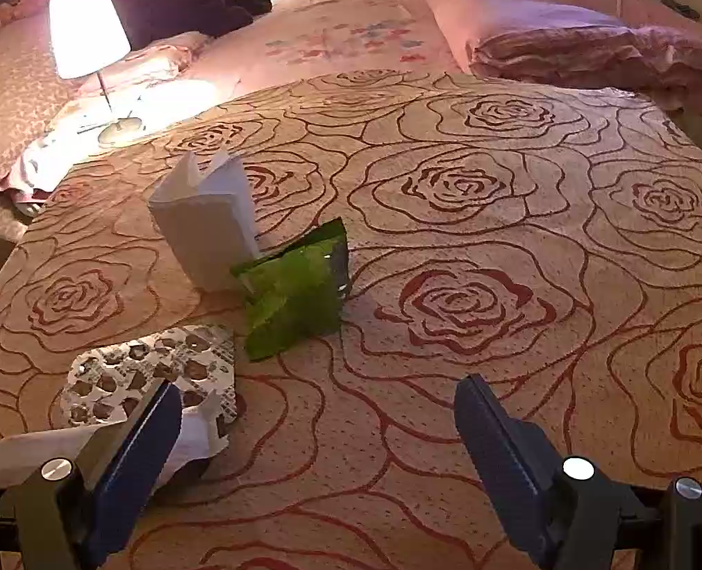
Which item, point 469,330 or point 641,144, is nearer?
point 469,330

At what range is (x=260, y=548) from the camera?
0.133 metres

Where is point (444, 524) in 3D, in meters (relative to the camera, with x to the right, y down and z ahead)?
(0.035, 0.085, 0.133)

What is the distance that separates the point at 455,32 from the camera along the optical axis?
2.356 feet

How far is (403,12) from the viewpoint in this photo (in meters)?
1.099

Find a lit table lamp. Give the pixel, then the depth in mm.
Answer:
(85, 35), 612 mm

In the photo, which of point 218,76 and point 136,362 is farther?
point 218,76

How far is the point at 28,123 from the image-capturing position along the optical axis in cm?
84.6

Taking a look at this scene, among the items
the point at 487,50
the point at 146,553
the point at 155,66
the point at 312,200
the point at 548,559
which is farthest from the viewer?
the point at 155,66

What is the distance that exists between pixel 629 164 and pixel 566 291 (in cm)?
14.7

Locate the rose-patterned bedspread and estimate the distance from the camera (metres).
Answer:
(496, 249), 0.219 metres

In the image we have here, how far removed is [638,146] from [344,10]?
1.275 m

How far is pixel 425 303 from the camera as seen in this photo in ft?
0.660

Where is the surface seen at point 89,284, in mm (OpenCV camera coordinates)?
(-168, 0, 240)

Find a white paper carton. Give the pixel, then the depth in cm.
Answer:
(209, 227), 19.0 cm

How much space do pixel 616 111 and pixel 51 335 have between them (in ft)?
1.564

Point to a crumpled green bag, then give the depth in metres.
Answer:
(296, 293), 0.184 metres

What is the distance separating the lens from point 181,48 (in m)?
1.081

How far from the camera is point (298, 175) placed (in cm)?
28.6

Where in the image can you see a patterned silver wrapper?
[147,373]

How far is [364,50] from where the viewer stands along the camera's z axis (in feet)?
2.894

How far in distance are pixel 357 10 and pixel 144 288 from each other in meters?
1.344
